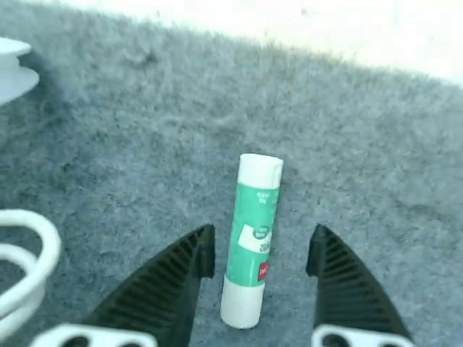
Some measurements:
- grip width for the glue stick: 2 cm
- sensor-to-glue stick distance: 15 cm
